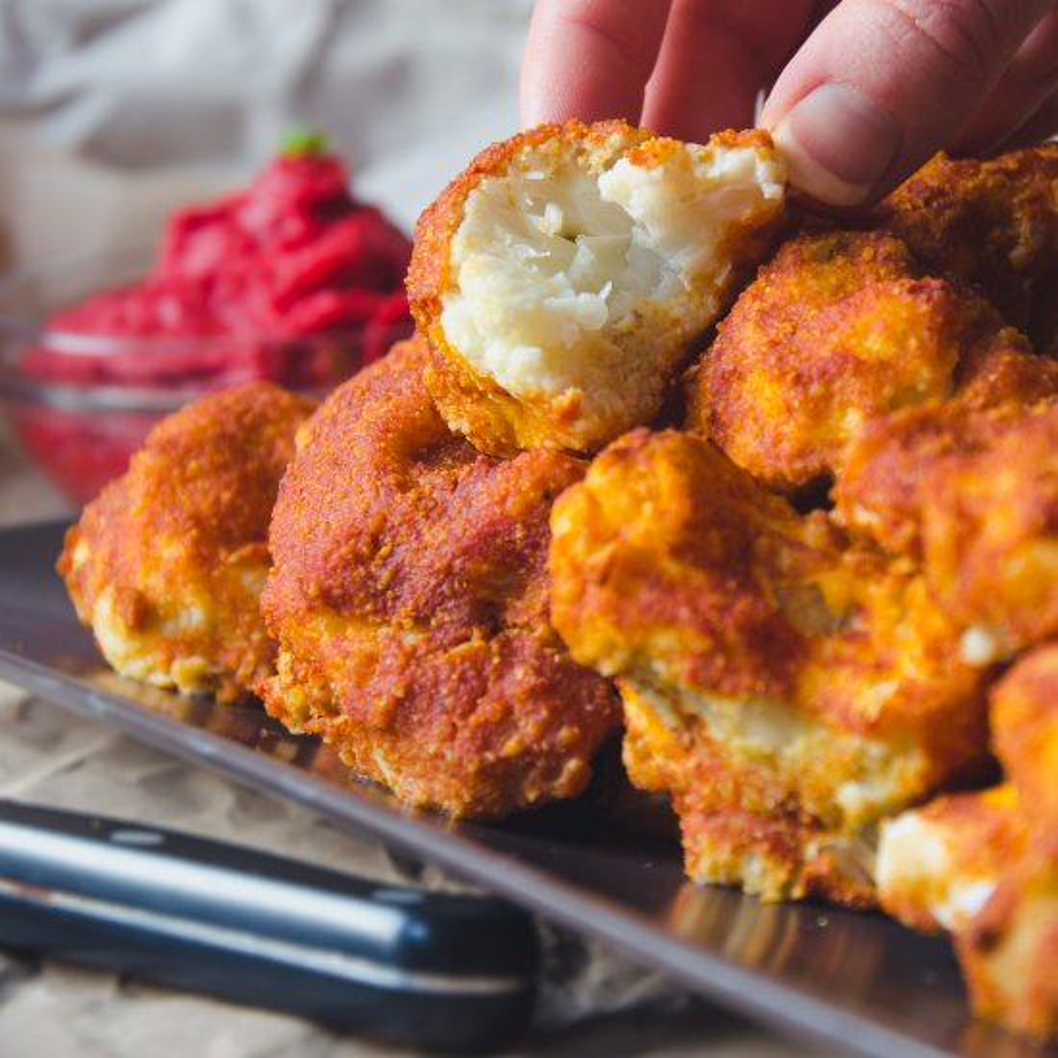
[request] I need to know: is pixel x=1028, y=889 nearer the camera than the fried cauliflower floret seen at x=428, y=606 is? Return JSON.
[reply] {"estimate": true}
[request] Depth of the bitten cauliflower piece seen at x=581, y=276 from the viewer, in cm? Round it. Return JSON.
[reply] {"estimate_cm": 34}
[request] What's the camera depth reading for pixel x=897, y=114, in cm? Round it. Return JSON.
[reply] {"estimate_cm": 34}
